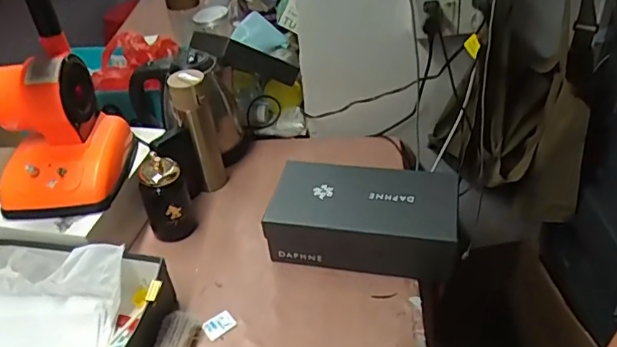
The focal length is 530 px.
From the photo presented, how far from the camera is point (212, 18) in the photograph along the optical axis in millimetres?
1231

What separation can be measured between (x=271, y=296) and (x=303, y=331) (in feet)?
0.269

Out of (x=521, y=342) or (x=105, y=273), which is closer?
(x=105, y=273)

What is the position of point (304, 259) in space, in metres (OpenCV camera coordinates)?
(-0.006, 0.141, 0.860)

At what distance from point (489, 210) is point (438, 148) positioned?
0.606ft

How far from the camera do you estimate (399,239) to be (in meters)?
0.785

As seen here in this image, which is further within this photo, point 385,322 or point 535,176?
point 535,176

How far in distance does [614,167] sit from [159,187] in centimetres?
84.0

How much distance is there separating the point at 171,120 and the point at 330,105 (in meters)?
0.318

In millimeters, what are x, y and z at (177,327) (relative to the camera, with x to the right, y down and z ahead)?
(-187, 220, 756)

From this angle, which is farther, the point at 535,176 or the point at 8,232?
the point at 535,176

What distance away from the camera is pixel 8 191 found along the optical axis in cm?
82.6

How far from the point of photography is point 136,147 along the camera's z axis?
978 mm

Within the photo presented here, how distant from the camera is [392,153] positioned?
45.95 inches

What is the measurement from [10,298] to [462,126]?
0.845 meters

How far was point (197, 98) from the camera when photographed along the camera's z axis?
35.70 inches

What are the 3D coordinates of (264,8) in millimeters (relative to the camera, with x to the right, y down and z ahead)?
(-109, -408, 1309)

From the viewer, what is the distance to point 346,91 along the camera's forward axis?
103.6 centimetres

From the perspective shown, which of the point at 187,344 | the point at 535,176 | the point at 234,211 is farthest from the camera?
the point at 535,176

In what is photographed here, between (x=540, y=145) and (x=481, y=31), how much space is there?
0.250 metres

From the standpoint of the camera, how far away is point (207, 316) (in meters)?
0.815

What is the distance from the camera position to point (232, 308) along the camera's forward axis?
32.06 inches

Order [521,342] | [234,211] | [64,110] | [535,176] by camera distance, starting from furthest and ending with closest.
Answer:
[521,342], [535,176], [234,211], [64,110]
